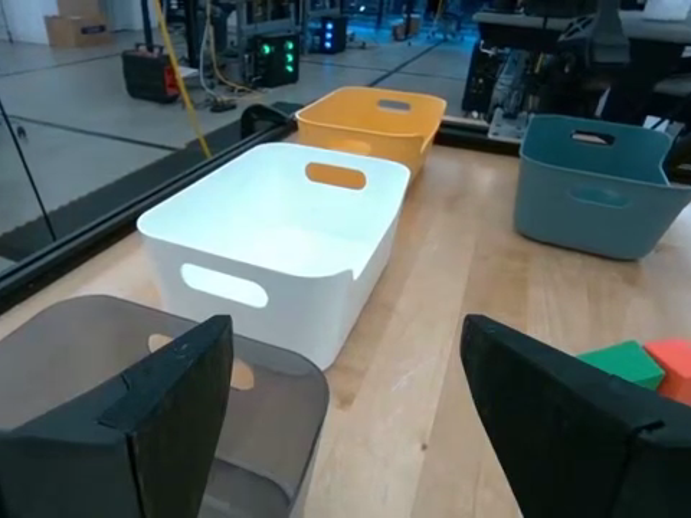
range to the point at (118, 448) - 5.3 cm
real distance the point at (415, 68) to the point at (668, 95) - 429.5 cm
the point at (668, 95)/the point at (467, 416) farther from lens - the point at (668, 95)
